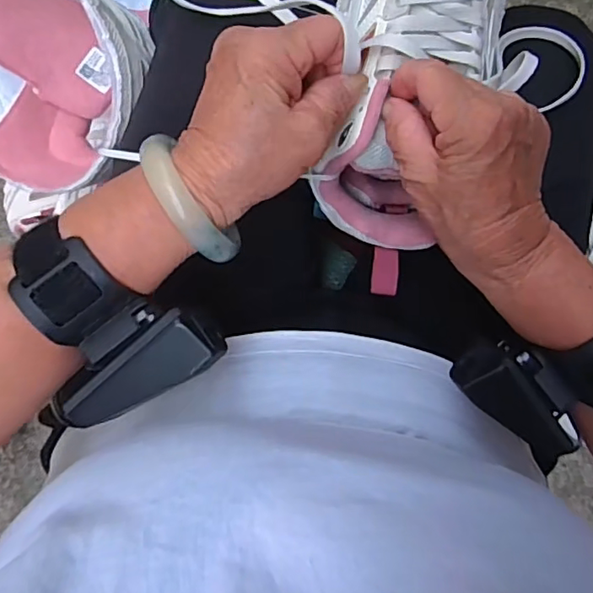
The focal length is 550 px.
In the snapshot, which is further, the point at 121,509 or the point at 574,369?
the point at 574,369

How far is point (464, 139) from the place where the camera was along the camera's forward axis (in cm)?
22.6

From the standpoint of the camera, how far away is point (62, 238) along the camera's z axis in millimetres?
242

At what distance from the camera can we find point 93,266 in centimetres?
24.1

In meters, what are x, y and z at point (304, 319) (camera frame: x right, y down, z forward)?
(0.007, 0.010, 0.342)

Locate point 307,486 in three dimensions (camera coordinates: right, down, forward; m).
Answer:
(0.007, 0.071, 0.234)

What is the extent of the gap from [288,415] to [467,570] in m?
0.12

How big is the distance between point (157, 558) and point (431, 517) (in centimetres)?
10.5

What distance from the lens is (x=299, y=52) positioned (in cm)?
23.0

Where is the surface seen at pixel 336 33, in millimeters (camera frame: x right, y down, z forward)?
(20, -126, 243)

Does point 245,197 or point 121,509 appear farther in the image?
point 245,197

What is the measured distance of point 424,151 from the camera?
0.25 metres

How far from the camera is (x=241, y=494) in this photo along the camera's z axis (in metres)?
0.23

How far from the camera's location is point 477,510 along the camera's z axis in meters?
0.24

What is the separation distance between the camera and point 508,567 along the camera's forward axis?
227 mm

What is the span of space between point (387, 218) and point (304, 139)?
11.2 cm

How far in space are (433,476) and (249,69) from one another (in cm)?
19.3

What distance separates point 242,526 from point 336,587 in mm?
40

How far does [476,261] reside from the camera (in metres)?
0.26

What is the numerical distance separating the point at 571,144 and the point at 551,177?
0.03m
